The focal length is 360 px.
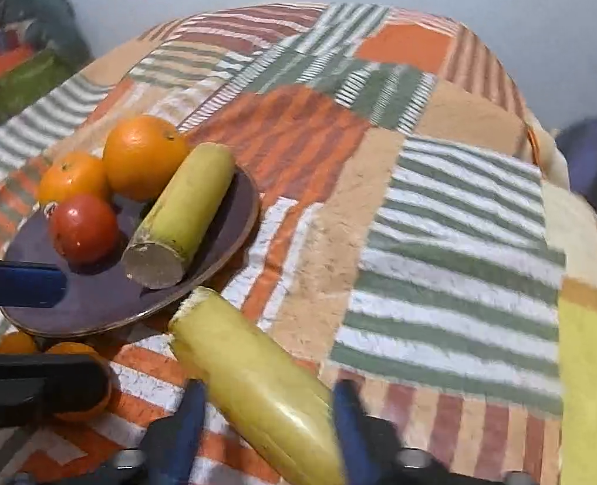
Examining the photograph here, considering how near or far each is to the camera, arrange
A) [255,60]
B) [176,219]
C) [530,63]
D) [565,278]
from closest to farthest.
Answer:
[176,219] → [565,278] → [255,60] → [530,63]

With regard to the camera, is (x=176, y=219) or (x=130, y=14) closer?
(x=176, y=219)

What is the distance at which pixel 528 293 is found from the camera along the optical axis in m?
0.183

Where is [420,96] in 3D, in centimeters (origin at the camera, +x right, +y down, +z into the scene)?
(13.7, -16.7, 36.9)

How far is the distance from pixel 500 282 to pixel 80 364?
8.07 inches

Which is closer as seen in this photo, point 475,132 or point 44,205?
point 44,205

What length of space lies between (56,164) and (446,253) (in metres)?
0.278

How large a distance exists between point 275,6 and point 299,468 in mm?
671

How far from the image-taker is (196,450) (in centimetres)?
7.9

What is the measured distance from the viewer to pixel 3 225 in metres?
0.266

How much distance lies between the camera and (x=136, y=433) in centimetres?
13.0

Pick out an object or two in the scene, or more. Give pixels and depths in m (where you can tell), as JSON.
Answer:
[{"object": "purple plate", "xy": [90, 296], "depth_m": 0.189}, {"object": "loose orange", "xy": [71, 347]}, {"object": "red tomato", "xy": [84, 228], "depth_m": 0.188}]

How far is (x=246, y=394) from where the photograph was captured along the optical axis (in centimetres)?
11.9

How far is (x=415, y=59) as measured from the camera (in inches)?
16.95

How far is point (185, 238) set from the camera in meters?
0.179

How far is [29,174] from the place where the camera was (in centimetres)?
30.3

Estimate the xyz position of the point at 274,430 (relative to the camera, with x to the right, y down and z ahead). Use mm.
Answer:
(-7, 63, 111)

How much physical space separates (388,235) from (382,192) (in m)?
0.053
